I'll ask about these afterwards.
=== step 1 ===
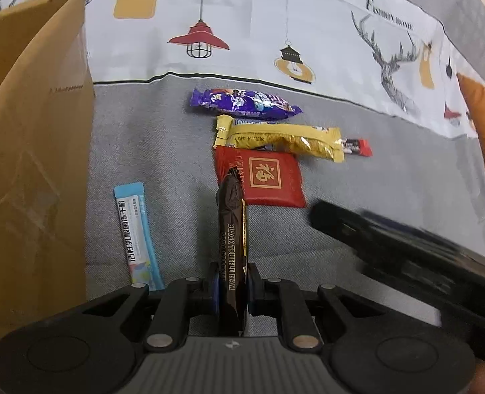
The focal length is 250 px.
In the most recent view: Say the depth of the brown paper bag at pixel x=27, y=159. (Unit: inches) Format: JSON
{"answer_in": 3.2}

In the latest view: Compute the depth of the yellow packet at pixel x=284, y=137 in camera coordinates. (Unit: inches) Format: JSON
{"answer_in": 8.7}

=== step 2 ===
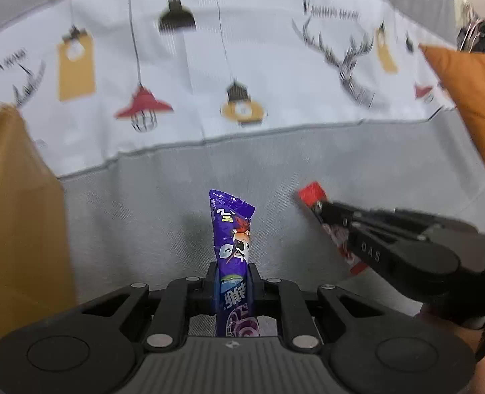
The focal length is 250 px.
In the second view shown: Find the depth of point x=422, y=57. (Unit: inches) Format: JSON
{"answer_in": 19.5}

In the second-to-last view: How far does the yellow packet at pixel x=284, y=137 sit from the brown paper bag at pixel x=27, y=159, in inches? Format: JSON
{"answer_in": 7.8}

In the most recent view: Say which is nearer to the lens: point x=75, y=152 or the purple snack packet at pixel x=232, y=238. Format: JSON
{"answer": "purple snack packet at pixel x=232, y=238"}

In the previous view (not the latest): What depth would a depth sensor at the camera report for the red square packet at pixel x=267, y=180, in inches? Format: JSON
{"answer_in": 8.6}

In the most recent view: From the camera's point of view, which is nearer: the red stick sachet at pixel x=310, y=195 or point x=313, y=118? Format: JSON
{"answer": "red stick sachet at pixel x=310, y=195"}

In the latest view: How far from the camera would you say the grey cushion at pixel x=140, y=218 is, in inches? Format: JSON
{"answer_in": 8.9}

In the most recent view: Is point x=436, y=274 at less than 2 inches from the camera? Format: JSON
{"answer": false}

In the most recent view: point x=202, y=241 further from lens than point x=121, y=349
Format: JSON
{"answer": true}

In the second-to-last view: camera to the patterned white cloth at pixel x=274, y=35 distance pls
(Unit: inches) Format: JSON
{"answer_in": 12.4}

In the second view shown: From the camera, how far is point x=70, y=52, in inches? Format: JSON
{"answer_in": 10.6}

